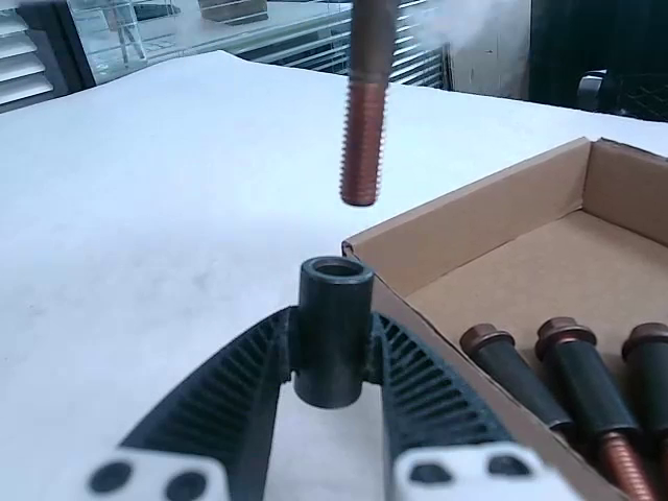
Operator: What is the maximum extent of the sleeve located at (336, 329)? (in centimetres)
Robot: 4.0 centimetres
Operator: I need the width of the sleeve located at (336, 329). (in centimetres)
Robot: 1.8 centimetres
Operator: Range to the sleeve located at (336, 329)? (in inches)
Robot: 4.6 inches
